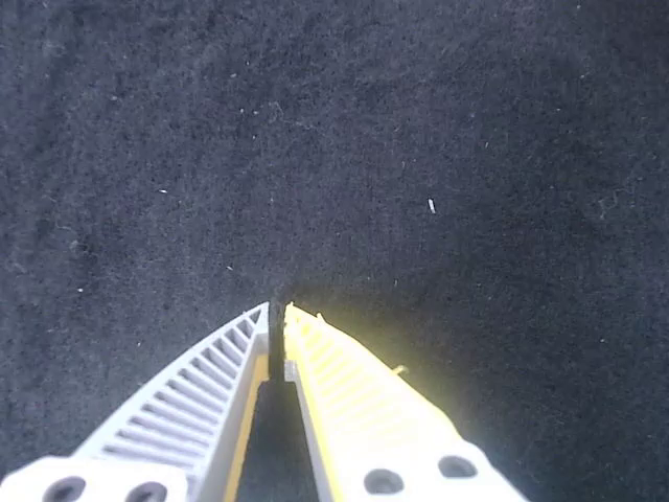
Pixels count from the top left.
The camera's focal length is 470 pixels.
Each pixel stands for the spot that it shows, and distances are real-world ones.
the point at x=92, y=346 → the point at x=295, y=168 length ... 3 in
depth of the point at x=101, y=352 ... 5 in
the point at x=35, y=71–the point at x=563, y=67 distance ... 6 in
the point at x=92, y=346 depth estimate ... 5 in
the point at x=563, y=67 camera range ... 6 in
the point at x=101, y=352 to the point at x=513, y=451 dist ... 5 in
depth to the point at x=513, y=451 ... 5 in
depth to the point at x=295, y=168 ... 6 in
